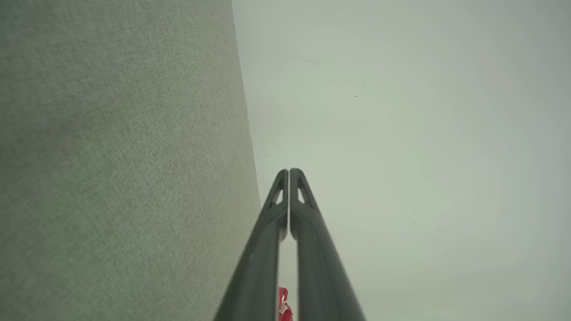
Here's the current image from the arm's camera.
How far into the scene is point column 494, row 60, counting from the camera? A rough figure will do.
41cm

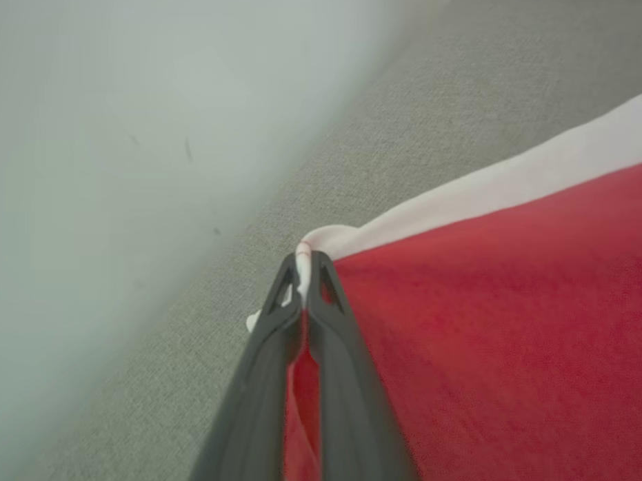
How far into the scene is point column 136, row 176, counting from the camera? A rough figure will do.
30cm

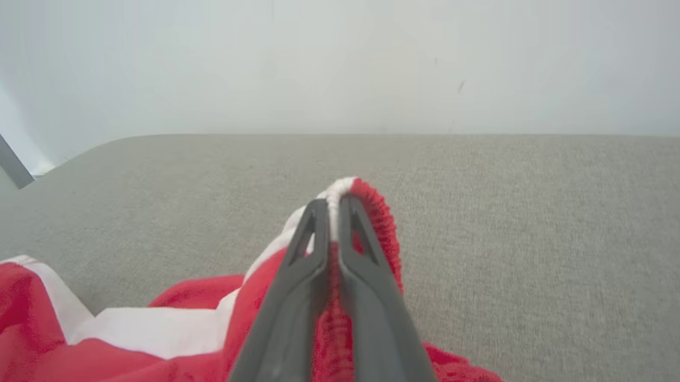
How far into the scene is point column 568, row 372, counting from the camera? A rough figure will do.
15cm

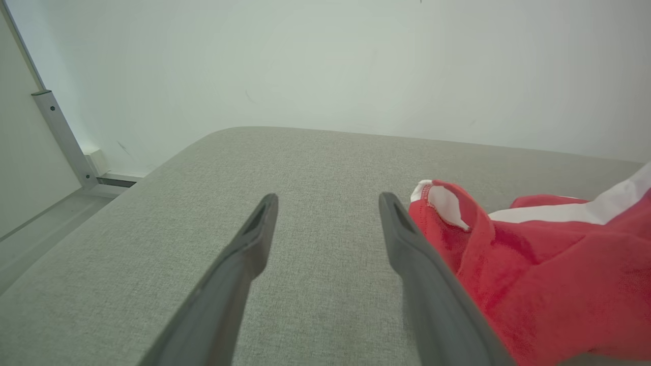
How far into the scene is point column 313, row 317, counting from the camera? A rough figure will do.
19cm

